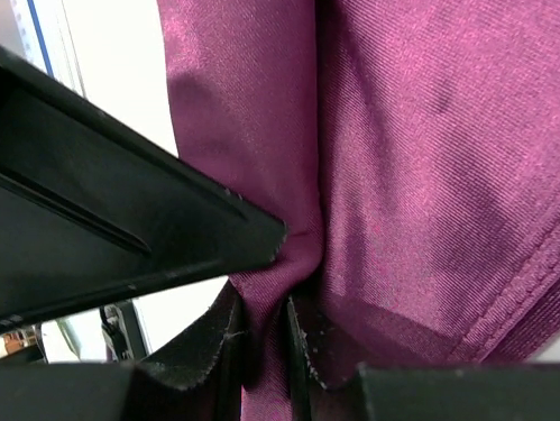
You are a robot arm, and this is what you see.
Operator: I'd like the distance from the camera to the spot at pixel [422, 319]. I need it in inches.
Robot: Roughly 4.2 inches from the viewpoint.
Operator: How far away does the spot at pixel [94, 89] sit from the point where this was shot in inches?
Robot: 10.4 inches, roughly.
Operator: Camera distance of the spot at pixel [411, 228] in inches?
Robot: 4.0 inches or so.
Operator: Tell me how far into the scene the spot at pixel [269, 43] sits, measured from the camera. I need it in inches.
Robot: It's 4.1 inches away.
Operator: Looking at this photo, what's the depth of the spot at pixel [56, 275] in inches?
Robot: About 4.1 inches from the camera.
